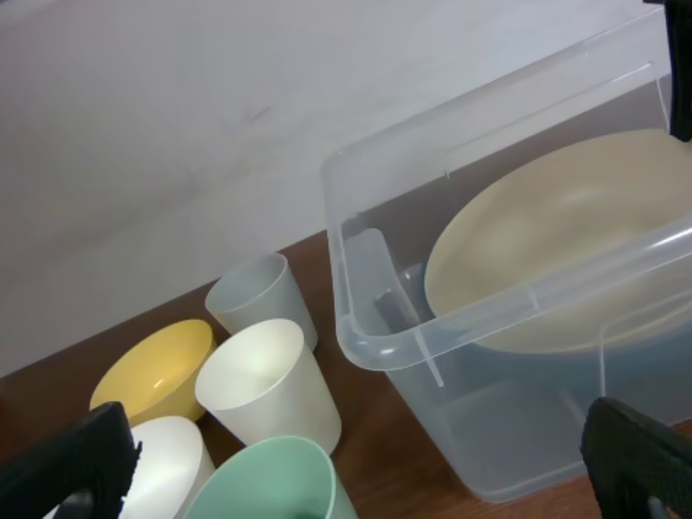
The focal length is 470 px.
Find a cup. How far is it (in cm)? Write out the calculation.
Pixel: (285, 388)
Opposite edges: (220, 421), (321, 374)
Apparent size = √((321 - 220)² + (421 - 374)²) = 111 px
Real size ≈ 6.3 cm
Distance from the camera = focal length × real size / apparent size = 470 × 6.3 / 111 = 26.7 cm
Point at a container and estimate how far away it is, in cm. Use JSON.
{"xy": [499, 401], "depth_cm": 19.8}
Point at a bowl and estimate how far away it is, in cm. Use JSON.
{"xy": [150, 380], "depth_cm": 45.2}
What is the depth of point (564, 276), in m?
0.158
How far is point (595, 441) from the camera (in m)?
0.092
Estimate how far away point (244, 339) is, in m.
0.324
